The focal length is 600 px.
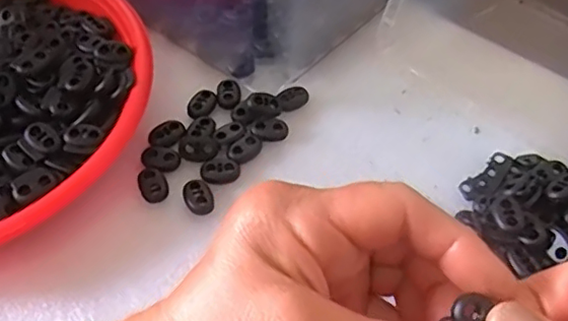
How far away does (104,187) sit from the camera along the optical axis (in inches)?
12.30

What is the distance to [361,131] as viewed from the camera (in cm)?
36.0

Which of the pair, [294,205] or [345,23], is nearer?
[294,205]

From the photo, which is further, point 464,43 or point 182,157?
point 464,43

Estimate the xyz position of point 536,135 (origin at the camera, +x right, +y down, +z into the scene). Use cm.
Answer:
(15.1, -1.5, 36.0)

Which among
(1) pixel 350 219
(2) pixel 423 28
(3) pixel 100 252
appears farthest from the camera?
(2) pixel 423 28

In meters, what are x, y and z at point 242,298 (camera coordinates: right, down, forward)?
(-0.013, 0.043, 0.188)

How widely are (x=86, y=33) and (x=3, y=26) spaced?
49 millimetres

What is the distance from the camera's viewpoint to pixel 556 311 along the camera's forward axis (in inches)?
7.97

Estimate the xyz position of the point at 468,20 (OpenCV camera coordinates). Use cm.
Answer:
(14.2, -10.7, 46.4)

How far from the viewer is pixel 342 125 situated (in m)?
0.362

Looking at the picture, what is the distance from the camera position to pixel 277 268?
0.192 metres

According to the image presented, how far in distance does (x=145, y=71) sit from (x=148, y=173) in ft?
0.193

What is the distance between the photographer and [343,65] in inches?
15.17

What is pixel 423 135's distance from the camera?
361 mm

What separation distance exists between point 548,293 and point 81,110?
248 mm

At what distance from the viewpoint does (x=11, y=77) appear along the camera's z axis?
1.096 ft

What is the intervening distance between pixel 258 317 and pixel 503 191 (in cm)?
19.7

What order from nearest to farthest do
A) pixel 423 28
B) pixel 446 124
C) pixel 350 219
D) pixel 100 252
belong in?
pixel 350 219 → pixel 100 252 → pixel 446 124 → pixel 423 28

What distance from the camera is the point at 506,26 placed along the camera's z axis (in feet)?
1.521

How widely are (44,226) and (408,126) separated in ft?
0.696

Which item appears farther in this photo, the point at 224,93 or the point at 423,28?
the point at 423,28

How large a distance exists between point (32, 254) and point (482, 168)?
0.246 meters
